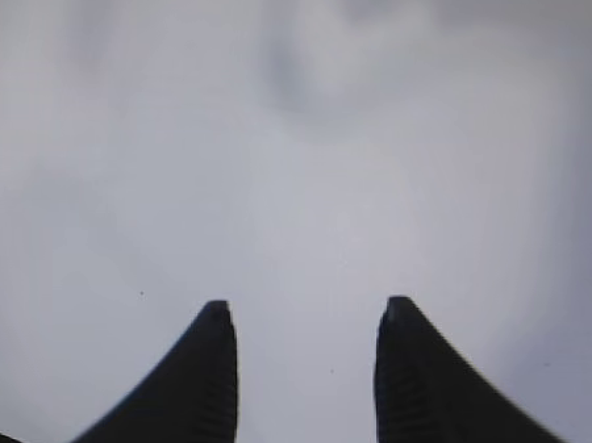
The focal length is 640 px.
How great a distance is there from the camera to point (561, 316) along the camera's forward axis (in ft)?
0.882

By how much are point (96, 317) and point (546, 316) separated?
0.666ft

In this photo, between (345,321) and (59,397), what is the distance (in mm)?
152

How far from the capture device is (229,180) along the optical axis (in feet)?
0.910

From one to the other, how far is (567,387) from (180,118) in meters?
0.199

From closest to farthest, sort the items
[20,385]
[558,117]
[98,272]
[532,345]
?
1. [558,117]
2. [532,345]
3. [98,272]
4. [20,385]

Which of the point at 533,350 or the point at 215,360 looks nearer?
the point at 215,360

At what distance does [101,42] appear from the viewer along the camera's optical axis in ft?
0.879

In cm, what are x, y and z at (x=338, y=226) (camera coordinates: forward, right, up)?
(27.5, 1.8, -0.2)

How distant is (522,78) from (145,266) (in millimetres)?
181

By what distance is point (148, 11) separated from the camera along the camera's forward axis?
0.260 m

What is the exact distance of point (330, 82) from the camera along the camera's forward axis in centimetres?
25.5

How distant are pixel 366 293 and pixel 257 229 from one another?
55mm

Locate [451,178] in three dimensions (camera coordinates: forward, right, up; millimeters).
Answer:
(259, 63, 18)

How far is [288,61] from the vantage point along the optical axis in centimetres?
25.6

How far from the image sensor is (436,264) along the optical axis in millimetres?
272

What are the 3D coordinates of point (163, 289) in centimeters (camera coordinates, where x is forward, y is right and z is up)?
(30.1, -6.1, -3.1)

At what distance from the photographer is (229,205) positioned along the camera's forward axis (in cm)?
28.1

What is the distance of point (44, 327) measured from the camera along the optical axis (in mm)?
321

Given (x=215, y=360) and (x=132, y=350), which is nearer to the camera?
(x=215, y=360)

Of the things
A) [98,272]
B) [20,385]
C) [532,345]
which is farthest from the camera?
[20,385]

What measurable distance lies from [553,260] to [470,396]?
0.640ft

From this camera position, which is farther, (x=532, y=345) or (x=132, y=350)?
(x=132, y=350)
